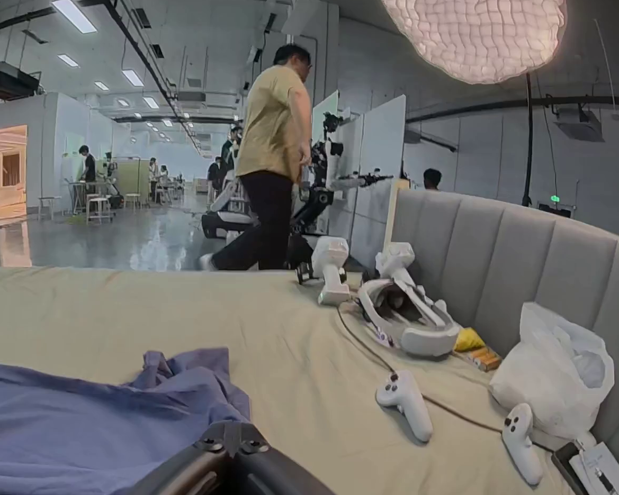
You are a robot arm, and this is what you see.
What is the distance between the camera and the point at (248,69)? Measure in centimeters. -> 680 centimeters
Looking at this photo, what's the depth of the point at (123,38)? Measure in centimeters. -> 471 centimeters
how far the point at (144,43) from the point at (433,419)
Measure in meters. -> 7.87 meters
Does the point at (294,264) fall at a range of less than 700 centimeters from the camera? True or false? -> true
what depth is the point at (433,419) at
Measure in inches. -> 16 inches
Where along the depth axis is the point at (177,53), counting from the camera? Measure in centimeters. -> 607 centimeters
